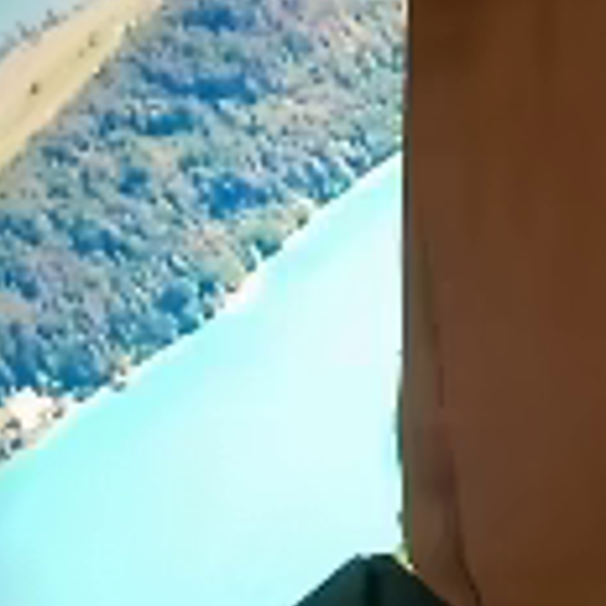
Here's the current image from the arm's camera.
How far from the camera would you say the point at (x=368, y=232) is? No need to be exact. Spell it out.
=> forty-seven centimetres
Compute the depth of the point at (x=237, y=488) in camera coordinates. No need to be exact. Spell it out.
=> forty-seven centimetres
depth of the point at (x=415, y=316)
No need to be exact. Spell it out.
=> forty-six centimetres
